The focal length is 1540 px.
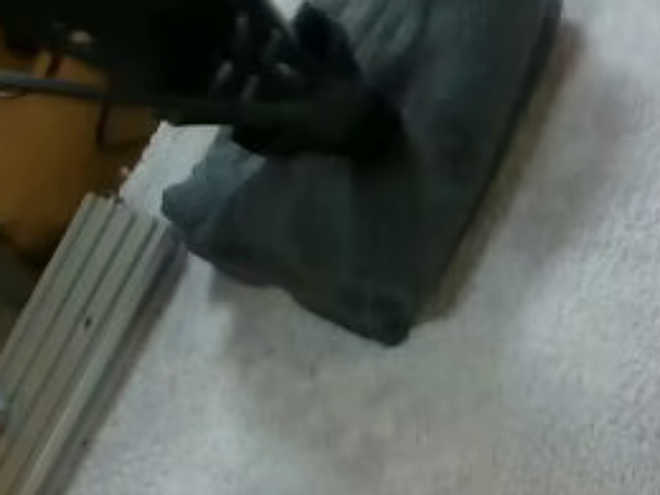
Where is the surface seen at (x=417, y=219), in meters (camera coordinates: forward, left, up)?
(0.579, -0.033, 0.010)

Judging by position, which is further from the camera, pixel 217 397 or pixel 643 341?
pixel 217 397

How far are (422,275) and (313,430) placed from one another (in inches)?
3.22

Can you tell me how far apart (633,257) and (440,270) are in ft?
0.259

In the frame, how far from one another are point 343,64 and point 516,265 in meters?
0.097

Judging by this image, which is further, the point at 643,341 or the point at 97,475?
the point at 97,475

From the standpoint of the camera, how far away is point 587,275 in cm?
55.0

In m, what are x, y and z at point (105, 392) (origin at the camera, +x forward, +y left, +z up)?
(0.723, 0.105, -0.068)

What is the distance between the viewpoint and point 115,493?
685 millimetres

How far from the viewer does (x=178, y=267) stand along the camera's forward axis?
0.727m

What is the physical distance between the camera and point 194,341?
69.4 centimetres

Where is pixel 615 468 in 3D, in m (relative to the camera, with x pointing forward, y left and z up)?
(0.505, -0.094, -0.073)

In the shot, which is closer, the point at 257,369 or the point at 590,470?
the point at 590,470

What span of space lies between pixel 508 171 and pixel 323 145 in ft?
0.242

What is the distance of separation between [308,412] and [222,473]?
0.051 meters

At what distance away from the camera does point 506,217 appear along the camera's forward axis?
59.1cm

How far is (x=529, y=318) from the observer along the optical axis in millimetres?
560

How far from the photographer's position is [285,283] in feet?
2.063

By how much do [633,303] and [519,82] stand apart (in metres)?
0.105

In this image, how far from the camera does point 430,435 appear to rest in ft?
1.867

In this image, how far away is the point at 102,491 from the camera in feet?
2.271
